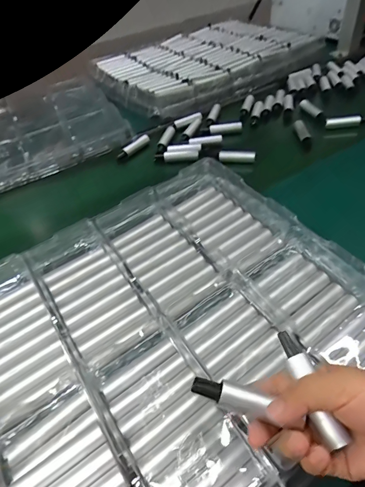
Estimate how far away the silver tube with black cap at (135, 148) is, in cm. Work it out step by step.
Edge pixels: (117, 158), (149, 136)
Real size ≈ 7.7 cm
Size in pixels = √((149 − 117)² + (158 − 136)²) = 39 px
Focal length ≈ 350 px
Depth = focal length × real size ÷ size in pixels = 350 × 7.7 ÷ 39 = 69.1 cm
